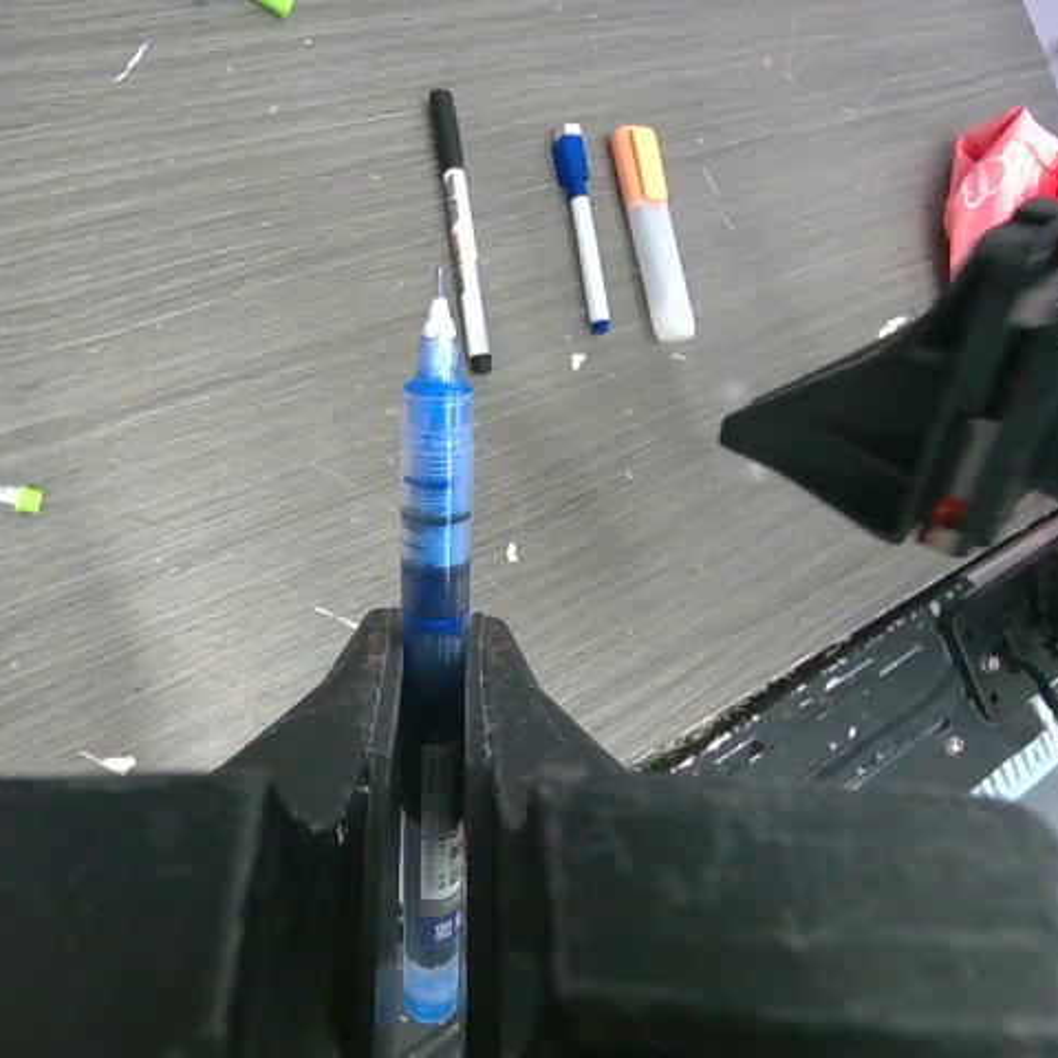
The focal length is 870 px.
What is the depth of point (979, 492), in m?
0.26
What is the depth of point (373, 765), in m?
0.08
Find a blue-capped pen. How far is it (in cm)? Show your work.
Position in the image: (567, 153)
Edges: (564, 127), (605, 332)
Span in the image = √((605 - 564)² + (332 - 127)²) = 209 px
True span ≈ 10.8 cm
Depth = focal length · true span / span in the image = 870 · 10.8 / 209 = 45.0 cm
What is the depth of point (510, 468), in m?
0.41
